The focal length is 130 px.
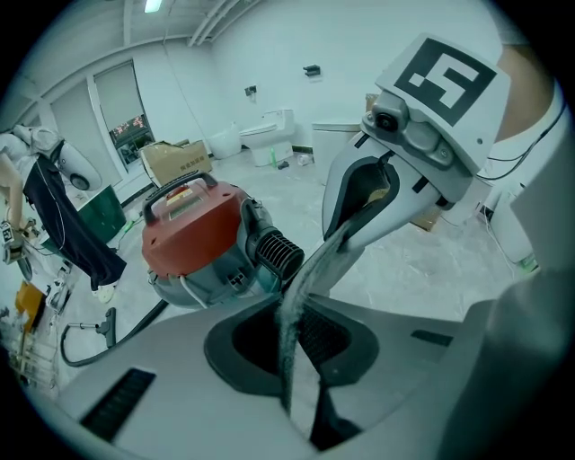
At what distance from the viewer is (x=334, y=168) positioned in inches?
4.83

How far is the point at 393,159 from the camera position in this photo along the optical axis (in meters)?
0.09

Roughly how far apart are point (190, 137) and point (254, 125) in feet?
4.39

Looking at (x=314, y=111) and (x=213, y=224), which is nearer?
(x=213, y=224)

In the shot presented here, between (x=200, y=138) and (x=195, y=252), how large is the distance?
3216 millimetres

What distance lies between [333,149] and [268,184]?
24.88 inches

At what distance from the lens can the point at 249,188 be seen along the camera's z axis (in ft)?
3.87

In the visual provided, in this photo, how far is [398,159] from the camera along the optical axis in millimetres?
88

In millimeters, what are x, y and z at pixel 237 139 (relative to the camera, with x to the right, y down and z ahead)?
(-915, -1676, 2209)

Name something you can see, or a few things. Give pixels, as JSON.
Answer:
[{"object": "thin grey strip", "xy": [289, 314]}]

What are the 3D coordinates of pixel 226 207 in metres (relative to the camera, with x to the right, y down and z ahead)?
(-0.081, -0.029, 0.175)

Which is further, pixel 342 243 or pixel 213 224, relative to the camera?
pixel 213 224

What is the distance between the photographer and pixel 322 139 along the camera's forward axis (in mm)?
779

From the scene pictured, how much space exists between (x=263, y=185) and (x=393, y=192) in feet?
3.92

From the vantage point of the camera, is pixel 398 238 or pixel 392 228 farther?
pixel 398 238

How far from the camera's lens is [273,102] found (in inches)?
62.50

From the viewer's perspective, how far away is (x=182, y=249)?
14.5 centimetres

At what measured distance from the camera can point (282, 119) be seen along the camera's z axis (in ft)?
4.52
